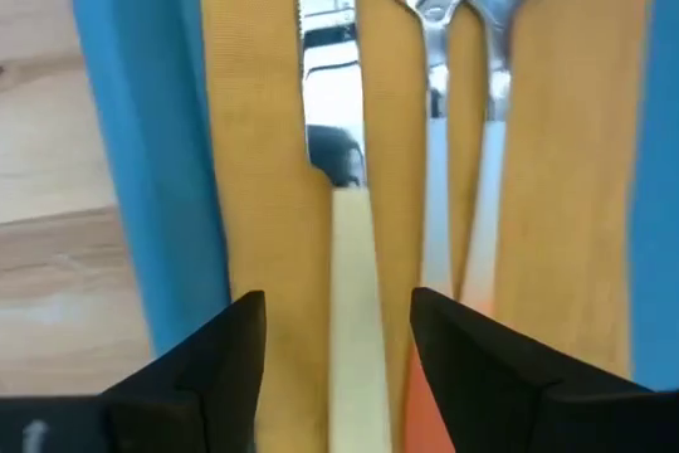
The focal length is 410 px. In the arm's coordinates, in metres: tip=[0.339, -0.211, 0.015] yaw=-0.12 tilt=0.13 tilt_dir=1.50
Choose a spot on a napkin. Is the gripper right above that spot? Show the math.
Napkin: pixel (257, 150)
Going straight down, the gripper lands at: (333, 292)
Error right in the picture ≈ -0.021 m
Error up in the picture ≈ 0.040 m
Picture right, in the arm's axes = (cos(yaw), sin(yaw)) = (cos(-0.12), sin(-0.12)) = (0.993, -0.120)
Picture up, in the arm's axes = (-sin(yaw), cos(yaw)) = (0.120, 0.993)
Move = error right * picture right + error up * picture up = -0.021 * (0.993, -0.120) + 0.040 * (0.120, 0.993) = (-0.016, 0.042) m
Goal = tip + move = (0.339, -0.211) + (-0.016, 0.042) = (0.323, -0.169) m
Length of the move = sqrt((-0.016)^2 + 0.042^2) = 0.045 m
Lined up (within 0.02 m)? 0.045 >= 0.02, so no
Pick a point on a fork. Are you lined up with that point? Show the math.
Fork: pixel (436, 115)
Going straight down, the gripper lands at: (333, 292)
Error right in the picture ≈ 0.028 m
Error up in the picture ≈ 0.050 m
Picture right, in the arm's axes = (cos(yaw), sin(yaw)) = (cos(-0.12), sin(-0.12)) = (0.993, -0.120)
Picture up, in the arm's axes = (-sin(yaw), cos(yaw)) = (0.120, 0.993)
Move = error right * picture right + error up * picture up = 0.028 * (0.993, -0.120) + 0.050 * (0.120, 0.993) = (0.034, 0.046) m
Goal = tip + move = (0.339, -0.211) + (0.034, 0.046) = (0.373, -0.165) m
Length of the move = sqrt(0.034^2 + 0.046^2) = 0.057 m
Lined up (within 0.02 m)? 0.057 >= 0.02, so no
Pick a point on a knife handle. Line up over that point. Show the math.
Knife handle: pixel (351, 365)
Going straight down, the gripper lands at: (333, 292)
Error right in the picture ≈ 0.006 m
Error up in the picture ≈ -0.021 m
Picture right, in the arm's axes = (cos(yaw), sin(yaw)) = (cos(-0.12), sin(-0.12)) = (0.993, -0.120)
Picture up, in the arm's axes = (-sin(yaw), cos(yaw)) = (0.120, 0.993)
Move = error right * picture right + error up * picture up = 0.006 * (0.993, -0.120) + (-0.021) * (0.120, 0.993) = (0.003, -0.022) m
Goal = tip + move = (0.339, -0.211) + (0.003, -0.022) = (0.342, -0.233) m
Length of the move = sqrt(0.003^2 + (-0.022)^2) = 0.022 m
Lined up to begin with (within 0.02 m)? 0.022 >= 0.02, so no
